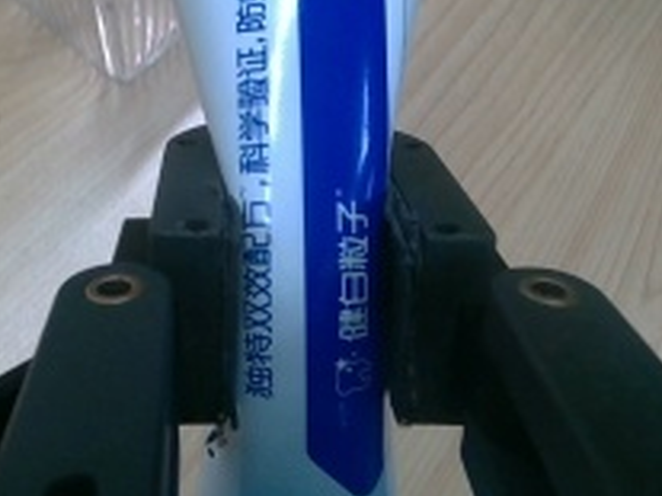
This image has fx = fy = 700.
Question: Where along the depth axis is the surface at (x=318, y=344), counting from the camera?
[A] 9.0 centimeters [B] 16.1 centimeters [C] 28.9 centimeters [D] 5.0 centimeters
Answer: A

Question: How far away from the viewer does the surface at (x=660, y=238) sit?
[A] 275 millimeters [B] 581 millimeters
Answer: A

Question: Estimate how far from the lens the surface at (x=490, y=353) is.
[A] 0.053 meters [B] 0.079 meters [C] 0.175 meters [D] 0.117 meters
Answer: B

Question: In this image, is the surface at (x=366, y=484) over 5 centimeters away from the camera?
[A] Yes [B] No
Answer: A

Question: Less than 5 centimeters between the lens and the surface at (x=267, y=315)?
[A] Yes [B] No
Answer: B

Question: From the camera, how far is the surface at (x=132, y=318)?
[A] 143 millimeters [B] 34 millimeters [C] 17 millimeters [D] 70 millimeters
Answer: D

